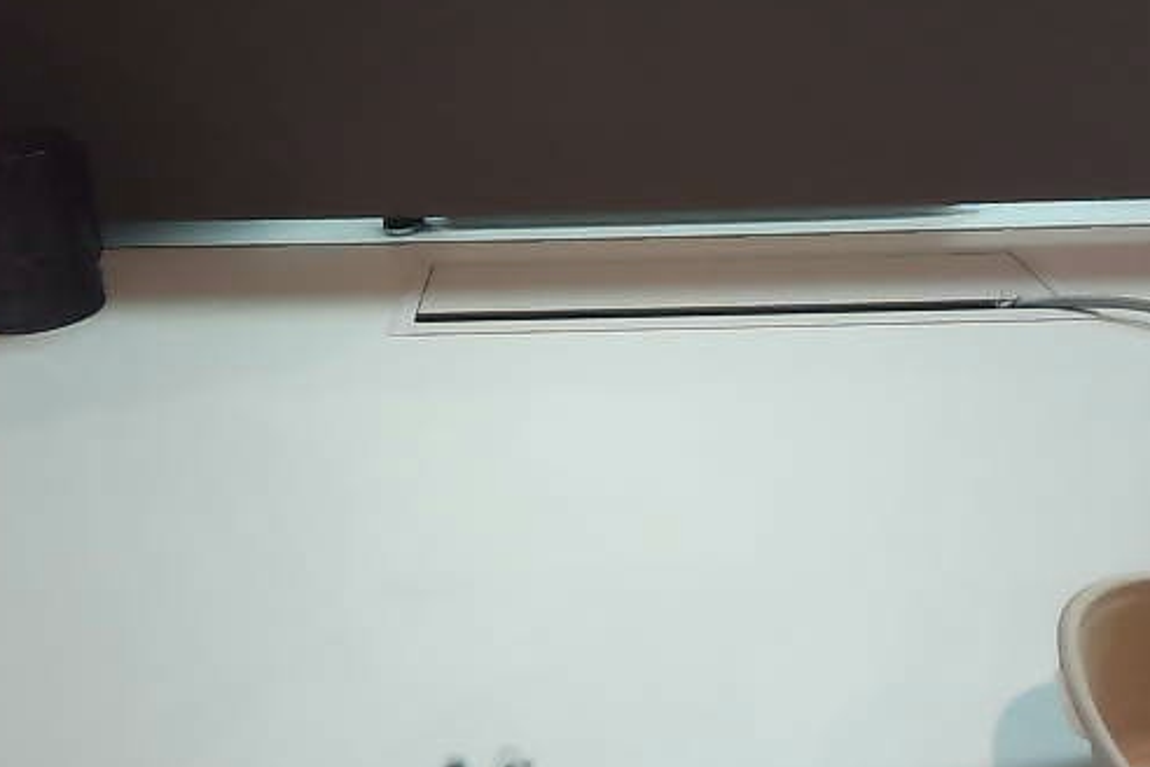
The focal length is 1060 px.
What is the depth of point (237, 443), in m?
0.48
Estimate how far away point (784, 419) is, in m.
0.50
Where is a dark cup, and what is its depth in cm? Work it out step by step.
Location: (19, 225)
Edge pixels: (1, 133), (33, 332)
Span in the image = √((33 − 1)² + (332 − 133)²) = 202 px
True span ≈ 11.0 cm
Distance = focal length × true span ÷ span in the image = 1060 × 11.0 ÷ 202 = 57.7 cm
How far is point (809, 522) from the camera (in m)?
0.42
